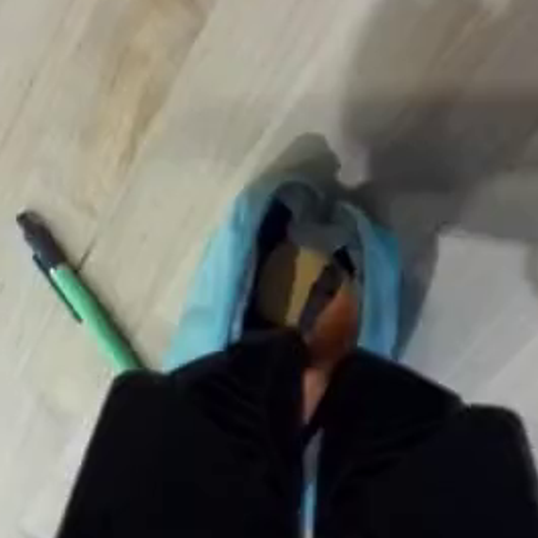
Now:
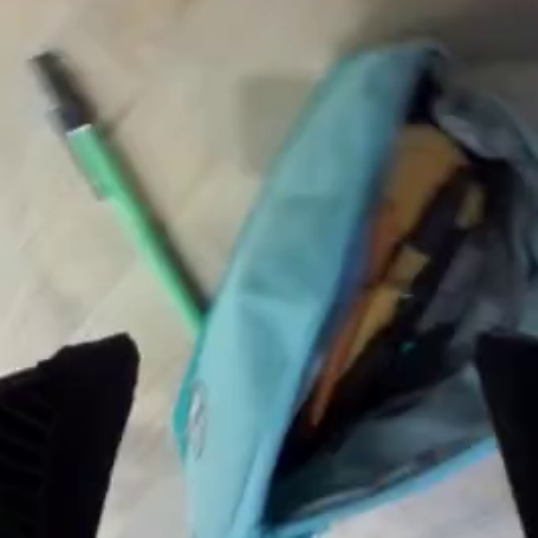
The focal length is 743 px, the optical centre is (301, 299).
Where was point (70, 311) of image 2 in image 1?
[67, 421]
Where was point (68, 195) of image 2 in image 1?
[54, 322]
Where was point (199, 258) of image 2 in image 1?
[164, 362]
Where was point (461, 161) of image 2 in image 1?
[329, 262]
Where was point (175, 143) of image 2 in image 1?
[131, 269]
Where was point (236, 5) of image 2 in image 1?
[160, 157]
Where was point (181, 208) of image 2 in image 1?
[143, 321]
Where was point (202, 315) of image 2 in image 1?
hidden
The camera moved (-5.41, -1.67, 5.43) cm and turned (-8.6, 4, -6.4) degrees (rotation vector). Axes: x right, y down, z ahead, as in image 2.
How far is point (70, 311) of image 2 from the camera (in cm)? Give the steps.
Same point in image 1: (67, 421)
Lens distortion: small
With the camera's turn undone = (67, 421) rotated by (8.6, -4, 6.4) degrees = (5, 280)
Disparity in x = 5 - 70 = -65 px
Pixels from centre = 5 - 301 = -296 px
Depth = (focal length * move right - pixels from centre * move ahead) / disparity = (743 * (-5.41) - (-296) * 5.43) / (-65) = (-4019.63 - (-1607.28)) / (-65) = -2412.35 / (-65) = 37.1 cm
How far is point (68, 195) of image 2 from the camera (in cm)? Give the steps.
Same point in image 1: (54, 322)
Lens distortion: small
With the camera's turn undone = (54, 322) rotated by (8.6, -4, 6.4) degrees = (-2, 178)
Disparity in x = -2 - 68 = -70 px
Pixels from centre = -2 - 301 = -303 px
Depth = (focal length * move right - pixels from centre * move ahead) / disparity = (743 * (-5.41) - (-303) * 5.43) / (-70) = (-4019.63 - (-1645.29)) / (-70) = -2374.34 / (-70) = 33.9 cm
